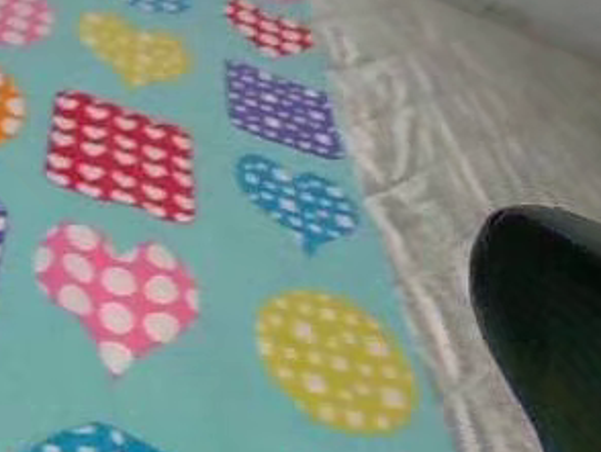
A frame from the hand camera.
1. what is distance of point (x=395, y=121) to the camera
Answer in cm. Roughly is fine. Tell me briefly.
Maybe 102 cm.
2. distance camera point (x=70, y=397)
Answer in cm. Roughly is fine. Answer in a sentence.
It's about 50 cm away.
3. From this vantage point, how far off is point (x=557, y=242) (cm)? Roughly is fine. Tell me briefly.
9 cm, roughly.
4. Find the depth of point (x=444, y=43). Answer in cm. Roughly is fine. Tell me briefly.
Roughly 130 cm.
